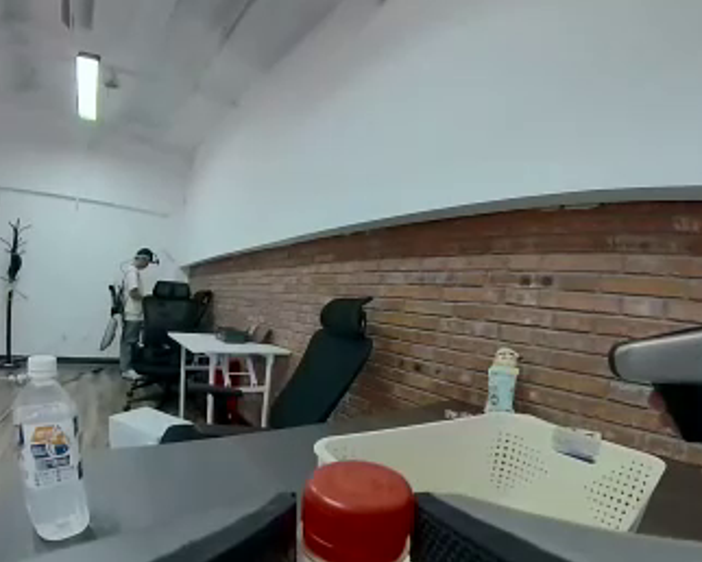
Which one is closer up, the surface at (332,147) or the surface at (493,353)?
surface at (493,353)

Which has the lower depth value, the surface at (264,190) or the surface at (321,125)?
surface at (321,125)

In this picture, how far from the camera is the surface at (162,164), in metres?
4.30

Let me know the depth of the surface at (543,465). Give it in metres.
0.40

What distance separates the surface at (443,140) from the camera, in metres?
1.19

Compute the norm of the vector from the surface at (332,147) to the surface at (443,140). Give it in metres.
0.74

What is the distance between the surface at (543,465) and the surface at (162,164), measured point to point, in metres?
5.26

